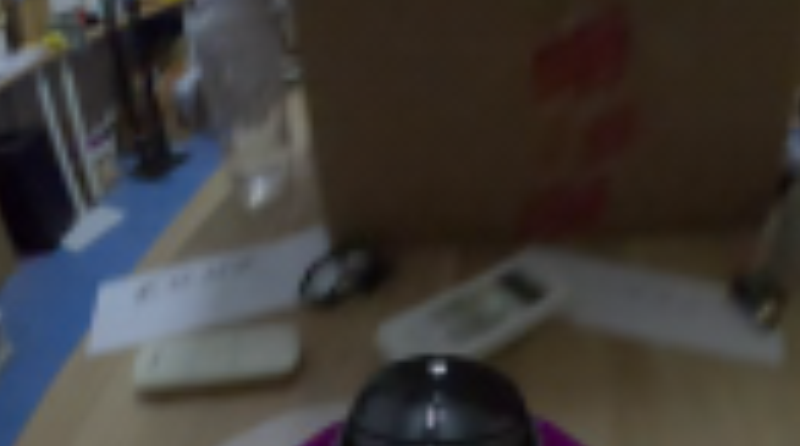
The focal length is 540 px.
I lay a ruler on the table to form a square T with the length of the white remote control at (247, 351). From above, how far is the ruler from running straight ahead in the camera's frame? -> Approx. 9°
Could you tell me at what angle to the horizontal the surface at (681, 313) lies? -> Approx. 1°
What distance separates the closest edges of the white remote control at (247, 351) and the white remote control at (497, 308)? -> Approx. 56 millimetres
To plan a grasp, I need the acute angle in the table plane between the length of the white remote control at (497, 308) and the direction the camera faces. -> Approx. 64°
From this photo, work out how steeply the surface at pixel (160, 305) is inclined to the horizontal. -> Approx. 0°
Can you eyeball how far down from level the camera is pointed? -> Approx. 32°
